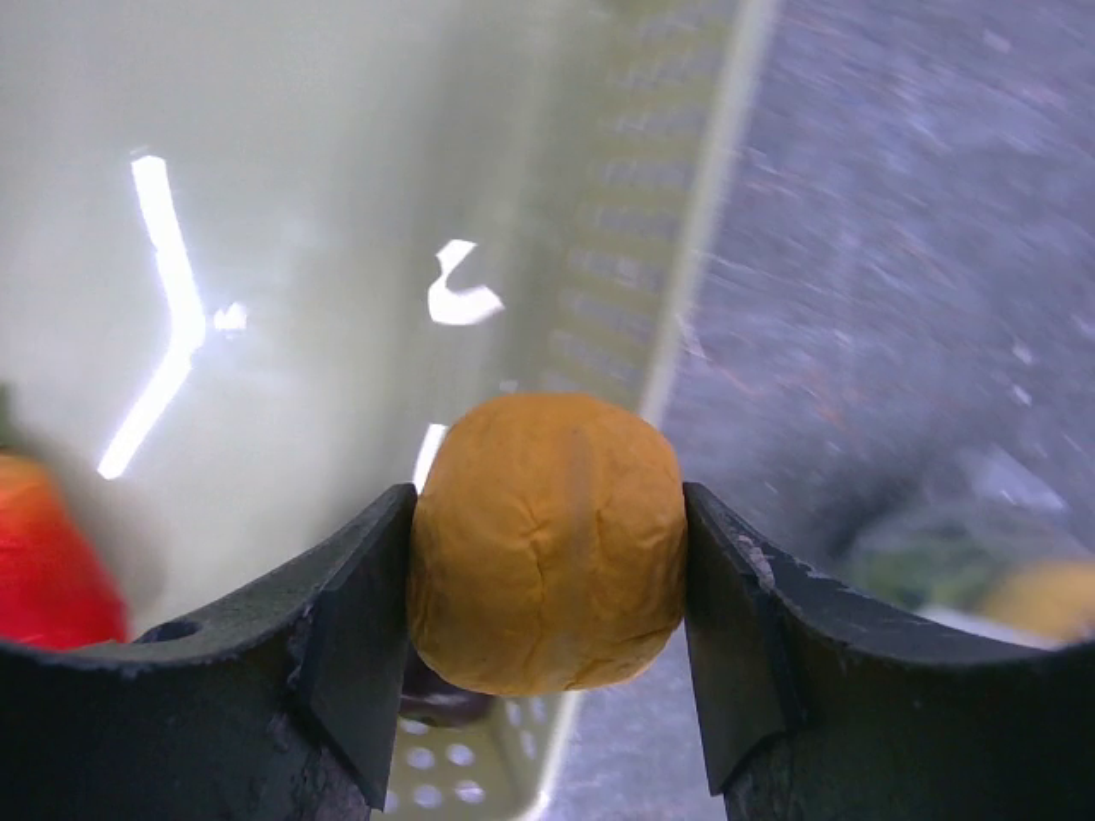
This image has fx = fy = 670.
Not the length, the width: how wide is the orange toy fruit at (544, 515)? 1.9 inches.
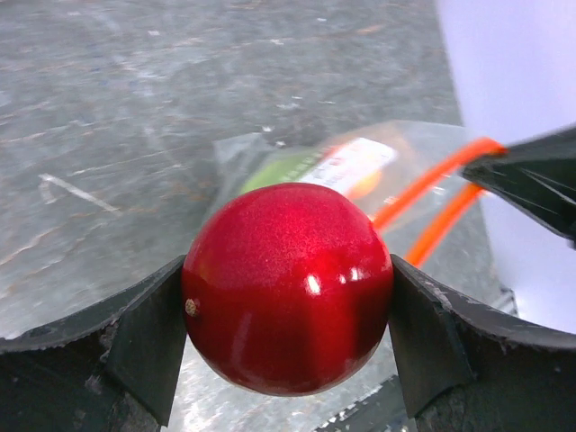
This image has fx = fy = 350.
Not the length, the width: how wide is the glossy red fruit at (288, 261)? 2.7 inches.
